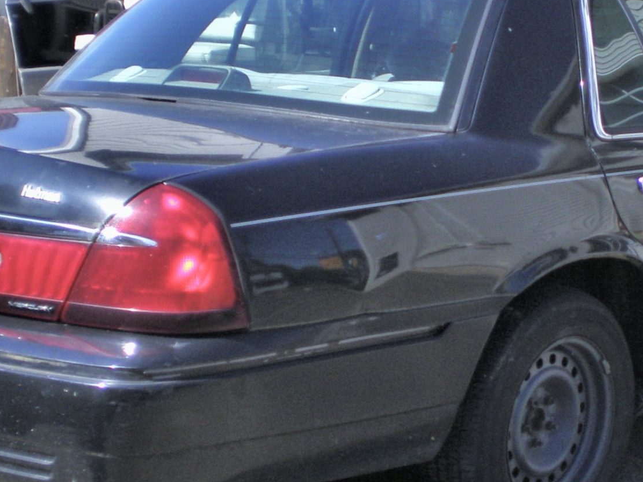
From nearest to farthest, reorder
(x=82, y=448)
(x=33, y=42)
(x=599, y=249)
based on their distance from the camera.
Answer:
1. (x=82, y=448)
2. (x=599, y=249)
3. (x=33, y=42)

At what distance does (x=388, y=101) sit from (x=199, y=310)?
101 centimetres

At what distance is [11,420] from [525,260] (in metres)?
1.27

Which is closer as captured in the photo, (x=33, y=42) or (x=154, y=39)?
(x=154, y=39)

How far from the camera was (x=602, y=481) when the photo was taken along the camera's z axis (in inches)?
157

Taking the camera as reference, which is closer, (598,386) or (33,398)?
(33,398)

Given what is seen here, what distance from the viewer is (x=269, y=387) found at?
3150mm

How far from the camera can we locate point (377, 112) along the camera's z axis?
12.5ft

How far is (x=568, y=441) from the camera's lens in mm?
3929

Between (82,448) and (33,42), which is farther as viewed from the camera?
(33,42)

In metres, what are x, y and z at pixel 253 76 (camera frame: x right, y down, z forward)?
(-0.19, -0.46, 4.13)

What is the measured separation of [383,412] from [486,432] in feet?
1.18

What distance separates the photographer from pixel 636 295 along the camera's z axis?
406 centimetres

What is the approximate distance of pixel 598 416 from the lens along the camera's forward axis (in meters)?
3.99

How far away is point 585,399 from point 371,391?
88cm

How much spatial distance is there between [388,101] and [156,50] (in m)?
0.87

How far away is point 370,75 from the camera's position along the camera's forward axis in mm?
3962

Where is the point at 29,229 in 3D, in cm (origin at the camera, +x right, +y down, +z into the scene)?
(-62, -3, 321)

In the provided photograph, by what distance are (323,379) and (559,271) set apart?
2.79ft

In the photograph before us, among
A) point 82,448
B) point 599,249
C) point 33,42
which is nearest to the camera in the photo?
point 82,448

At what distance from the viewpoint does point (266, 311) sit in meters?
3.13

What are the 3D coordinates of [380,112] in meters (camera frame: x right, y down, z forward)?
(0.15, -0.33, 3.80)

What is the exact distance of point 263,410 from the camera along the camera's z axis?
3.16m
